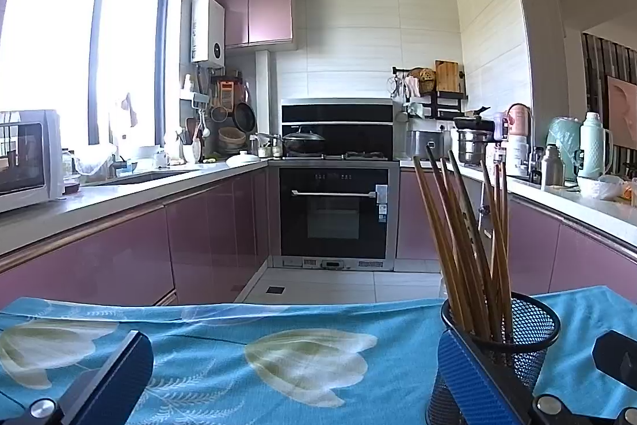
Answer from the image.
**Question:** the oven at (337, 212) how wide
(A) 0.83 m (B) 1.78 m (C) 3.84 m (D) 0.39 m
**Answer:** (A)

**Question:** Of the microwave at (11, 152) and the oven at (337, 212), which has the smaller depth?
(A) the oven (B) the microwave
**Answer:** (B)

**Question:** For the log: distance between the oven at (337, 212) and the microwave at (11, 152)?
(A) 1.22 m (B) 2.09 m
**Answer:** (B)

